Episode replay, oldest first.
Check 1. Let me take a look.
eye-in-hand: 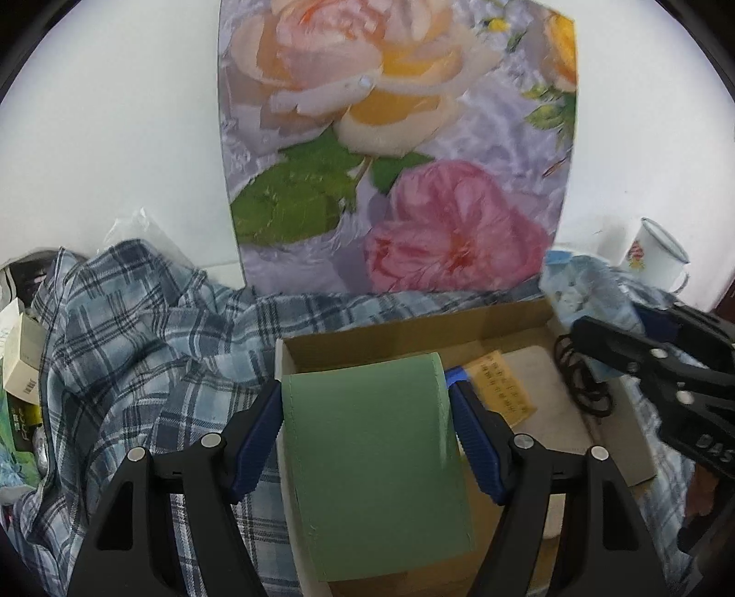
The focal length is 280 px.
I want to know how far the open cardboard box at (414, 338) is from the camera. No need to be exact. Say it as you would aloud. Nineteen centimetres.
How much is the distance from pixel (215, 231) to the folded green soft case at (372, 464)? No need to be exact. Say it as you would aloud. Twenty-five centimetres.
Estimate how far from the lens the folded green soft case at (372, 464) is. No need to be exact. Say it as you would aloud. Nine centimetres.
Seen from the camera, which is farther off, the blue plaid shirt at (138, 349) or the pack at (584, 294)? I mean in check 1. The blue plaid shirt.
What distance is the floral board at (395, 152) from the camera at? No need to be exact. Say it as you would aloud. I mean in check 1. Eighteen centimetres.
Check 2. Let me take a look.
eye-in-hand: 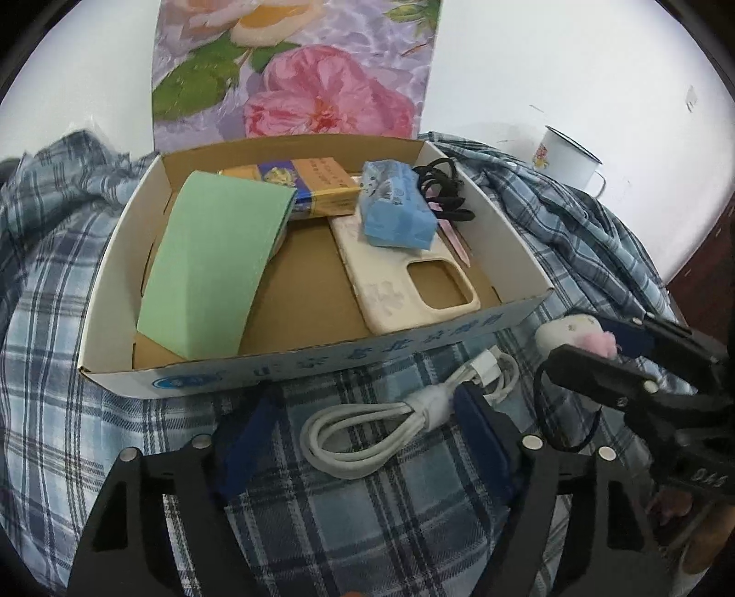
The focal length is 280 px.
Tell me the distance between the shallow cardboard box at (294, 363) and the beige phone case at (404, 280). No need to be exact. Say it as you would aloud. Eight centimetres.
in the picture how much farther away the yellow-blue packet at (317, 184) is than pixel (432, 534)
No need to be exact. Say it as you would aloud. Seven centimetres.
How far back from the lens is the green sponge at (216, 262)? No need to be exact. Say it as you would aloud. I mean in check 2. Twelve centimetres.
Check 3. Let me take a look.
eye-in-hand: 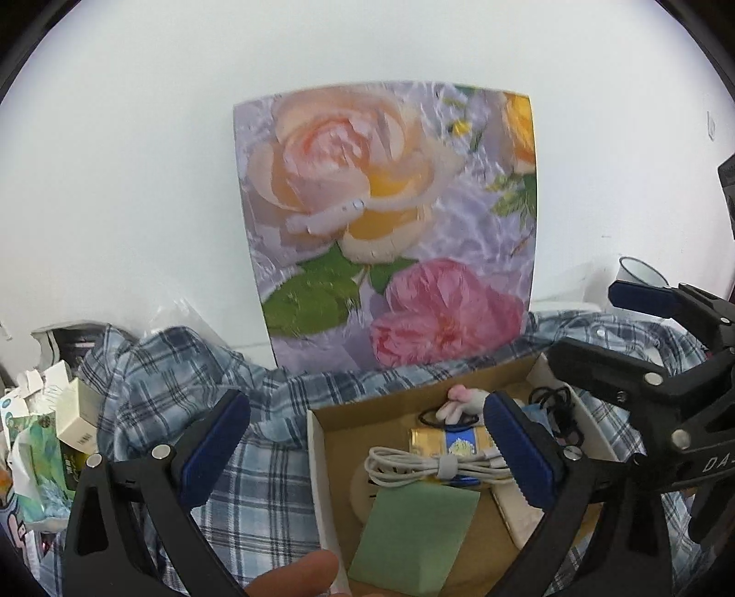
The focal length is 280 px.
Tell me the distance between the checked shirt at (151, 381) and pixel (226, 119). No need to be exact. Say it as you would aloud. Twenty-seven centimetres.
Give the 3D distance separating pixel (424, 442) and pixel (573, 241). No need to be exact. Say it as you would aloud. Thirty-seven centimetres.
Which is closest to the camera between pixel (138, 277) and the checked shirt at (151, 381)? The checked shirt at (151, 381).
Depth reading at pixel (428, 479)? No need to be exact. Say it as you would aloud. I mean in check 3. Sixteen centimetres.
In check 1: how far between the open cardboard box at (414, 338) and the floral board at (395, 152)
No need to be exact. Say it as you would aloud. Thirteen centimetres.
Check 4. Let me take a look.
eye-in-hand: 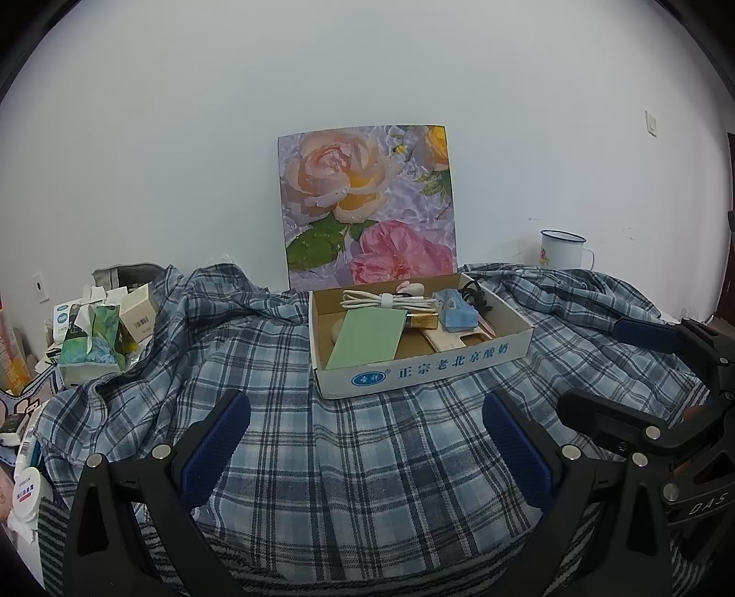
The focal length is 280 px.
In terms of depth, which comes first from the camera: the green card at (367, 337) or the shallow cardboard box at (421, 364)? The shallow cardboard box.
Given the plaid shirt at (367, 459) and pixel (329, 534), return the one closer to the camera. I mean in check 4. Pixel (329, 534).
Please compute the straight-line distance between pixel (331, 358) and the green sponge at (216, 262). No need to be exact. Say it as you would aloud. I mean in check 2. Seven centimetres.
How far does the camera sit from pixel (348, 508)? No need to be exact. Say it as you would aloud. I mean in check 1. Nine centimetres.
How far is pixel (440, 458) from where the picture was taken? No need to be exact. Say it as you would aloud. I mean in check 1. Nine centimetres.
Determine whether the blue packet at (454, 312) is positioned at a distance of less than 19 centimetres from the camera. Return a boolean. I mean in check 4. False
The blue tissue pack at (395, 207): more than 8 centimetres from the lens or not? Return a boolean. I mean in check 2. True
